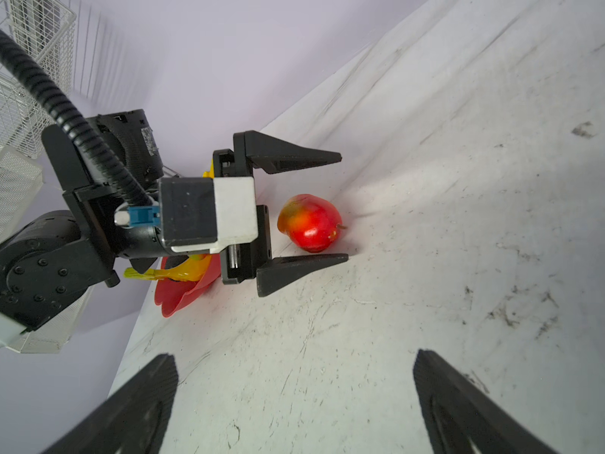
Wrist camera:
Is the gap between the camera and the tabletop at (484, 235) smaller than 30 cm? Yes
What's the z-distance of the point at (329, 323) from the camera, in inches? 8.8 in
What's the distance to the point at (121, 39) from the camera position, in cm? 42.9 cm
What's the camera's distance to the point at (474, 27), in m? 0.227 m
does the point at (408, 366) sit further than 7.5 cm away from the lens Yes
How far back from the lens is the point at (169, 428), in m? 0.343 m
